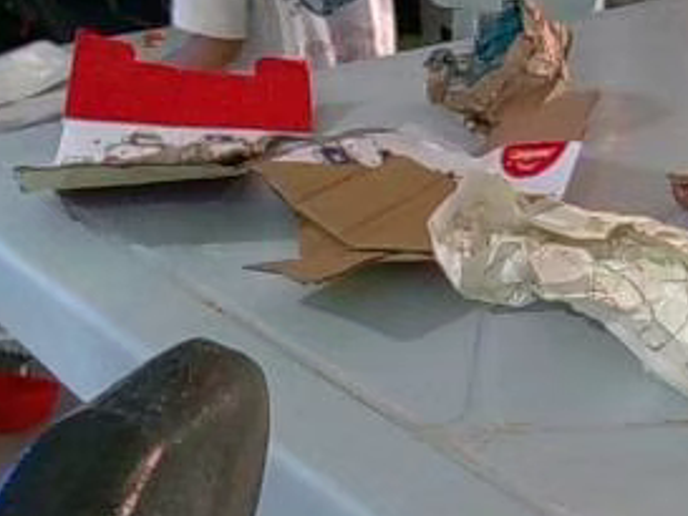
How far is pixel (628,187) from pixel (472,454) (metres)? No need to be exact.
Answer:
0.21 m
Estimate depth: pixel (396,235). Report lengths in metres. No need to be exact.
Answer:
0.39 m
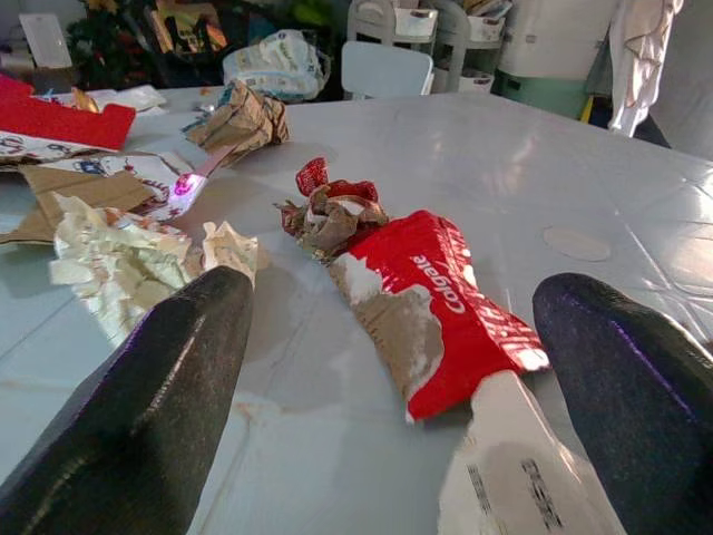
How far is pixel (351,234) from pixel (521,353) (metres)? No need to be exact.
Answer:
0.12 m
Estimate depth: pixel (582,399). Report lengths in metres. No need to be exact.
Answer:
0.08 m
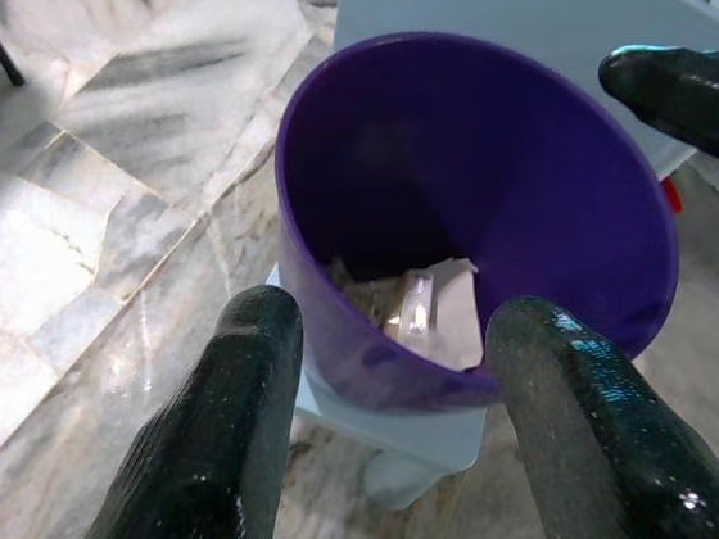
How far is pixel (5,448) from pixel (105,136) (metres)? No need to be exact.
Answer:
0.56 m
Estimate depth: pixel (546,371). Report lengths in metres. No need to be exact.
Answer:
0.08 m
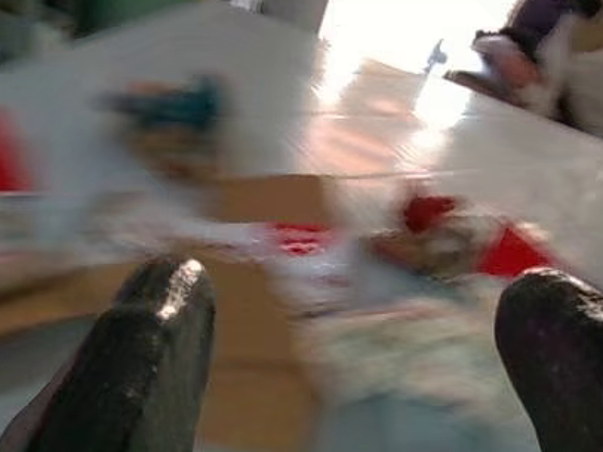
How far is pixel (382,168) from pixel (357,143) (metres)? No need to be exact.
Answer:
0.04 m
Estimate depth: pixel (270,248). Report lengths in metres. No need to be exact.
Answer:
0.30 m
